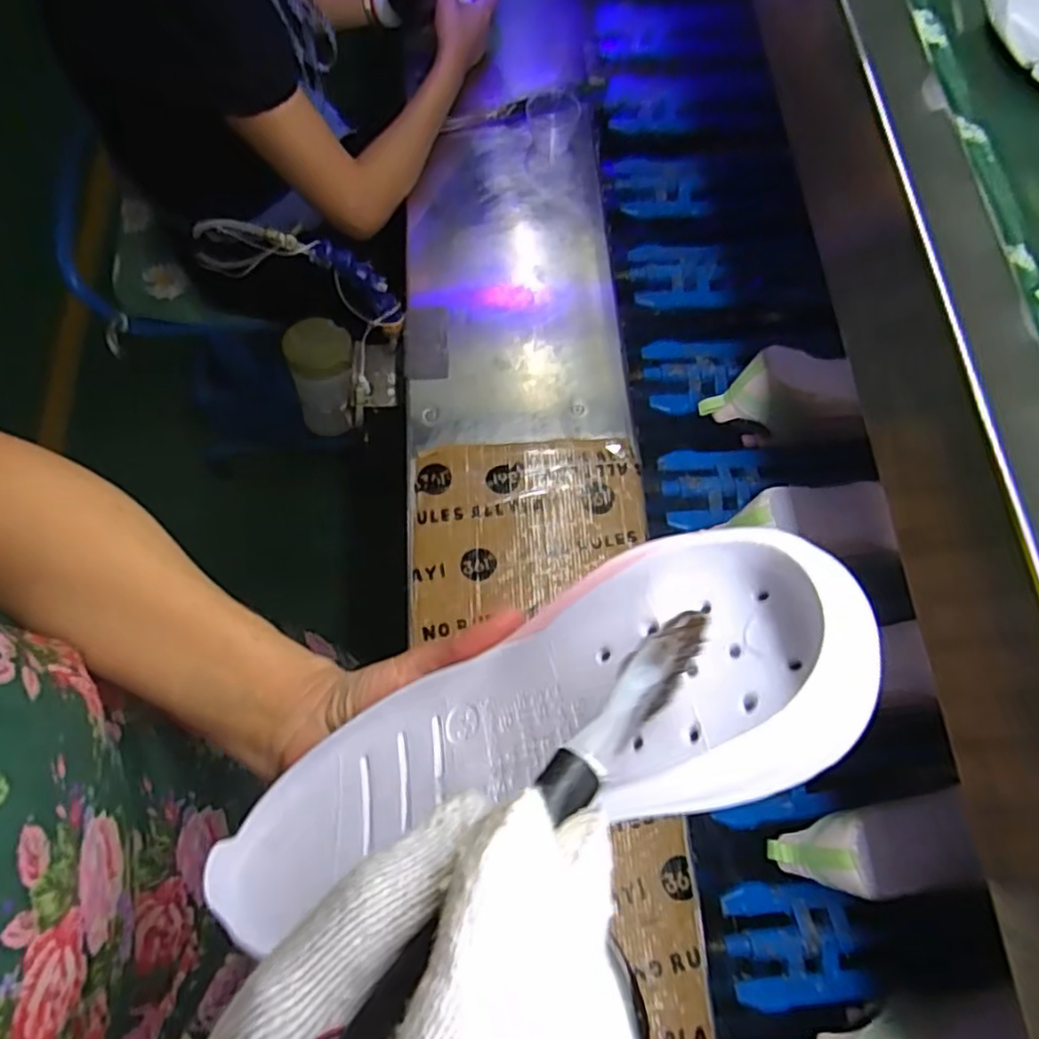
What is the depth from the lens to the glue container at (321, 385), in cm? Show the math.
Opposite edges: (317, 318), (317, 435)
Actual span across the line of sight ≈ 13.6 cm
Apparent span = 435 - 318 = 117 px
Focal length ≈ 670 px
Distance from the camera = focal length × actual span / apparent span = 670 × 13.6 / 117 = 77.9 cm
